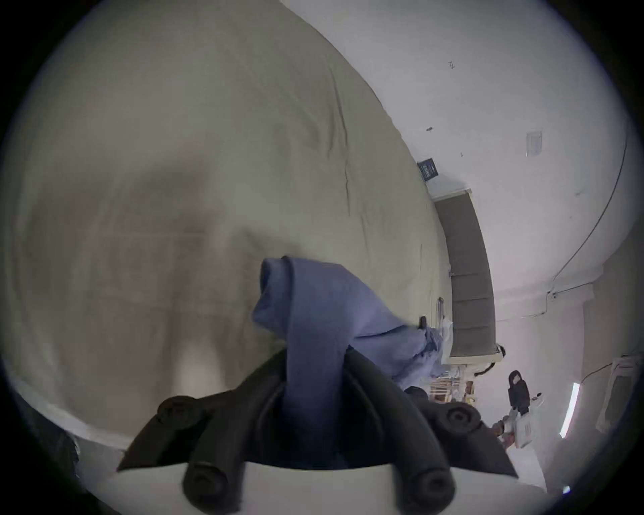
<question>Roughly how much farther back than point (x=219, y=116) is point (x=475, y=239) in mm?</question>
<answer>~865 millimeters</answer>
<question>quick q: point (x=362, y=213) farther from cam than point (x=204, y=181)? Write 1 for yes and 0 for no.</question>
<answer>1</answer>
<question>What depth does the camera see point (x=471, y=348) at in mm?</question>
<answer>~766 millimeters</answer>
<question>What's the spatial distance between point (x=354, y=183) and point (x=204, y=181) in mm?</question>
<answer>~206 millimeters</answer>
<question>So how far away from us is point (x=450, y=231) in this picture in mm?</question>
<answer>~1106 millimeters</answer>
